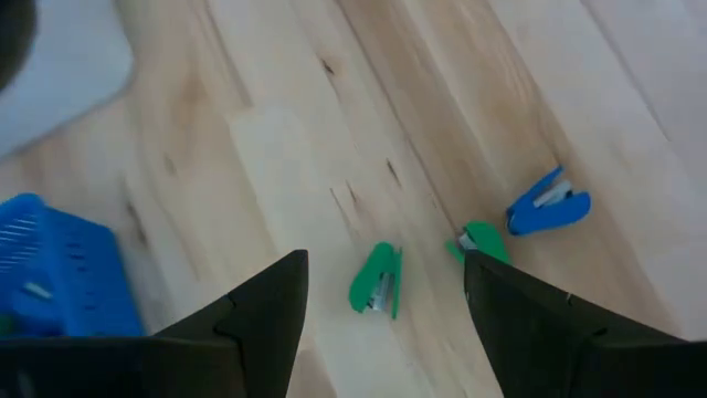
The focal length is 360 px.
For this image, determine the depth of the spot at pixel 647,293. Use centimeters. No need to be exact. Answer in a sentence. From the viewpoint of this photo, the spot at pixel 647,293 is 18 cm away.
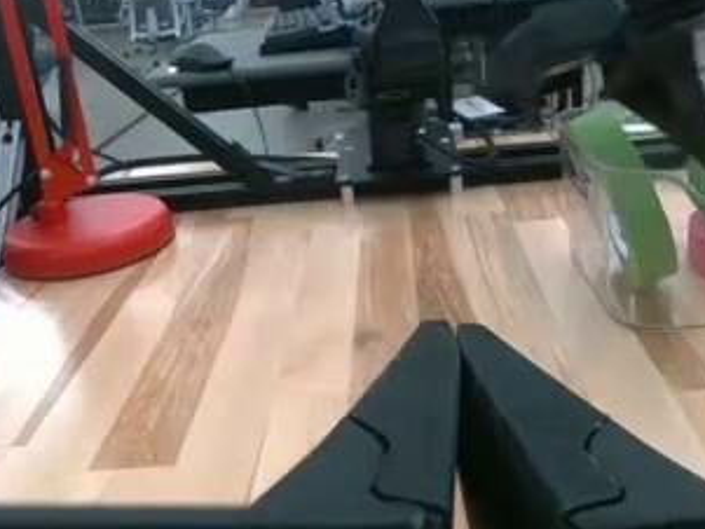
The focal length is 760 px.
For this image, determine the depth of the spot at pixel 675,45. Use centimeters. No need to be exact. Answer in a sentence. From the viewpoint of this photo, the spot at pixel 675,45 is 34 cm away.
